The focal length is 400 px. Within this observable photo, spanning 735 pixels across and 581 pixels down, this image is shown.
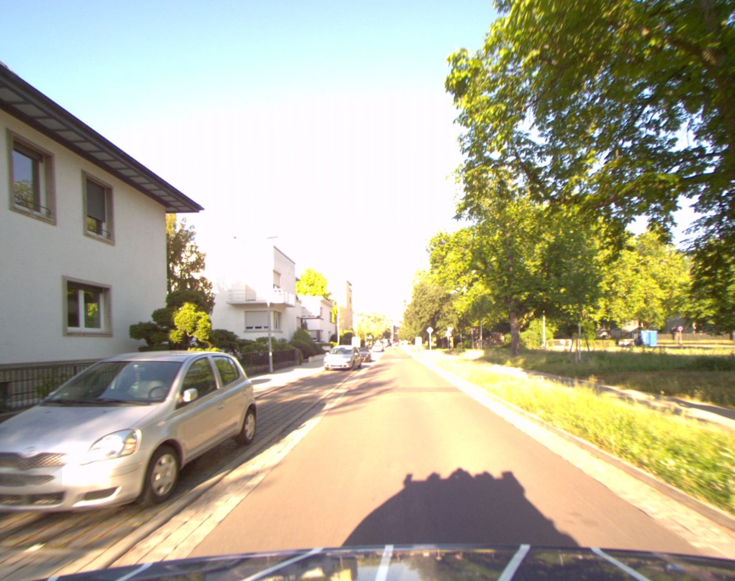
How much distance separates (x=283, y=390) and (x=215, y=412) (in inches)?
379

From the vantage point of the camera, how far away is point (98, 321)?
1387 centimetres

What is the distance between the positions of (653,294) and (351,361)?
51621mm

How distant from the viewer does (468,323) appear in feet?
199

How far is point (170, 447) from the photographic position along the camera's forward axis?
4.12m

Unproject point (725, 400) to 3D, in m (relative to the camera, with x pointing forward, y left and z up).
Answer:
(8.20, -7.90, -2.40)

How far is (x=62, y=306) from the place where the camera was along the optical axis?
479 inches

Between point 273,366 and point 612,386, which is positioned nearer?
point 612,386

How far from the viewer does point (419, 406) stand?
10486 mm

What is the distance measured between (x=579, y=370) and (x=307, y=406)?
10.6 metres

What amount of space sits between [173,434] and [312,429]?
4.00 m

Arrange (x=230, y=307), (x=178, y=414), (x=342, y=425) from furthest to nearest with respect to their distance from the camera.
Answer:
(x=230, y=307) → (x=342, y=425) → (x=178, y=414)

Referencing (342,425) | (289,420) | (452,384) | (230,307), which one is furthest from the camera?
(230,307)

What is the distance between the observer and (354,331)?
77984mm

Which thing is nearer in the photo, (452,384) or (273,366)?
(452,384)

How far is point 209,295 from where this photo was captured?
27.0 metres

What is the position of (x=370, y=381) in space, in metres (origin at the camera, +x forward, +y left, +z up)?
(17.40, -0.12, -4.04)

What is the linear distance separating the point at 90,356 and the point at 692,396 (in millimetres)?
17019

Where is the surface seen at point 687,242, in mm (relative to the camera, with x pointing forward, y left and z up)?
(13819, -11214, 1648)

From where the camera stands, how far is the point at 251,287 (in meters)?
33.5

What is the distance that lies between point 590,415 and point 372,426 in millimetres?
4366

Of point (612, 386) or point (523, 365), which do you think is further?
point (523, 365)

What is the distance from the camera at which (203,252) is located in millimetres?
33896
